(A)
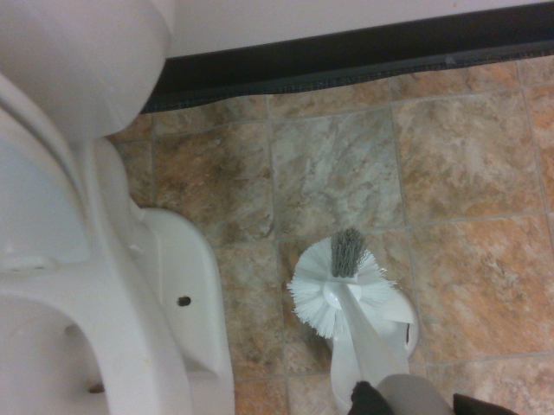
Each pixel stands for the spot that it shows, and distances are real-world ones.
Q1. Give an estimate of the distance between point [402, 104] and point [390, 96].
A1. 0.8 inches

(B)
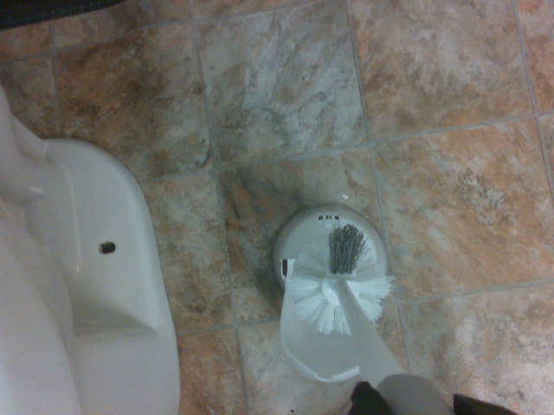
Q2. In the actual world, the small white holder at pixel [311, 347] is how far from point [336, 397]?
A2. 6.6 inches

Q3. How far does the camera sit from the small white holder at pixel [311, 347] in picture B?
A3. 18.6 inches

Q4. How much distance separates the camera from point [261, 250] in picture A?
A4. 30.9 inches

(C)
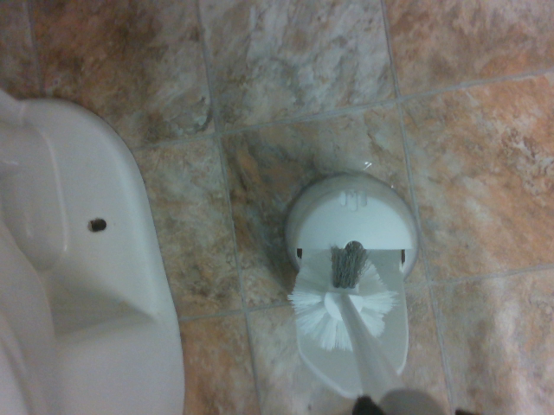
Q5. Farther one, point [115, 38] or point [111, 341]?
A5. point [115, 38]

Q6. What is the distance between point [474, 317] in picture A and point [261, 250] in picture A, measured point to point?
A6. 12.2 inches

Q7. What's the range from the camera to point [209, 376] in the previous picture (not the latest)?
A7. 24.5 inches

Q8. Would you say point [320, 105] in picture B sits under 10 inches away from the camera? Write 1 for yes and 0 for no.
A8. 0

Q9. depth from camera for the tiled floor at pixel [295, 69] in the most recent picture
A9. 21.7 inches

